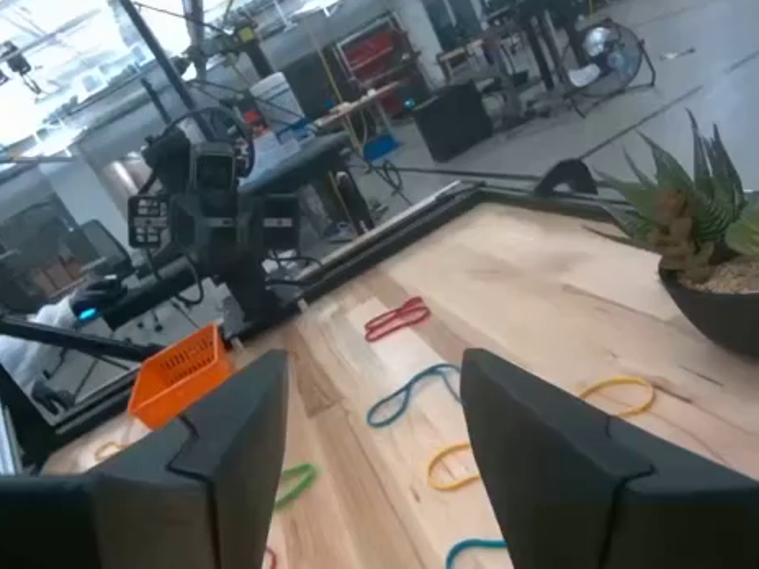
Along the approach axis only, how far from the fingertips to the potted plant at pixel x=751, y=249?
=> 16.6 cm
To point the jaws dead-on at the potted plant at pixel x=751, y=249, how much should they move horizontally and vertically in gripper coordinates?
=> right: 20.9 cm, down: 2.6 cm
